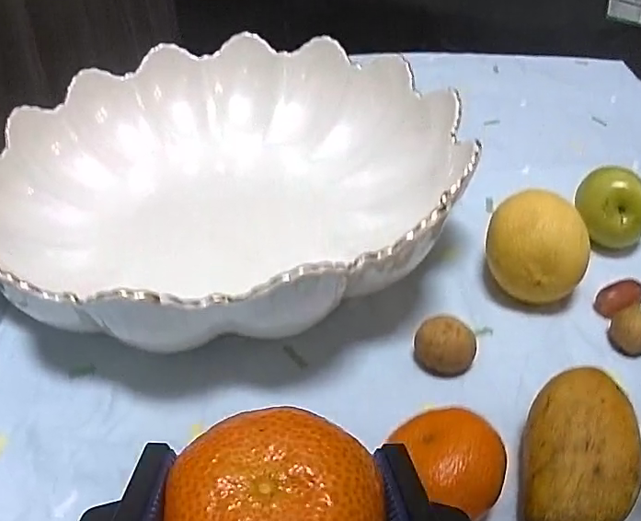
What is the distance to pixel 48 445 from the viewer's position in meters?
0.216

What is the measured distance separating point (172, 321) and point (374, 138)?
0.210 metres

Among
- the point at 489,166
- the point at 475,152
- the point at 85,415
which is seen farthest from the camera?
the point at 489,166

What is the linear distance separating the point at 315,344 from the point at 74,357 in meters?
0.119

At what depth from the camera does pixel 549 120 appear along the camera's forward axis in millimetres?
429

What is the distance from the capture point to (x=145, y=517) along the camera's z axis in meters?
0.085

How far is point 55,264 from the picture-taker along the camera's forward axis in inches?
11.25

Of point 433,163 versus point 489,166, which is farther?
point 489,166

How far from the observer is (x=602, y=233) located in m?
0.293

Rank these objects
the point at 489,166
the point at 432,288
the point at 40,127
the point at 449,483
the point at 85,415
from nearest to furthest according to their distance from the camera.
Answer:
1. the point at 449,483
2. the point at 85,415
3. the point at 432,288
4. the point at 40,127
5. the point at 489,166

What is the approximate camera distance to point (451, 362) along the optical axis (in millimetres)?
237

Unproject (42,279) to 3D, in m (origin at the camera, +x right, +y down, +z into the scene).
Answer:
(-0.142, 0.008, 0.266)

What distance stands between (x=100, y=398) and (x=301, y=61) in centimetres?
27.2

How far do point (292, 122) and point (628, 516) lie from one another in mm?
323

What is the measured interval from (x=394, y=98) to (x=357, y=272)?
0.584 ft

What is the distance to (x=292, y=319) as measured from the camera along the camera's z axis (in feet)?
0.710

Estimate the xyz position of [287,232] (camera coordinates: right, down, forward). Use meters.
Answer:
(-0.019, -0.016, 0.319)

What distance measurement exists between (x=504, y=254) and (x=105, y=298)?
17.9 centimetres

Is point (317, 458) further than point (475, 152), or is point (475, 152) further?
point (475, 152)

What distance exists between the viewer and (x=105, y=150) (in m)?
0.360

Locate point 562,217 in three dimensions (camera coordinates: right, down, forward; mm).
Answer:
(117, -22, 256)

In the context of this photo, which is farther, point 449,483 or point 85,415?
point 85,415

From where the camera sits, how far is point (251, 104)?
39.9 centimetres
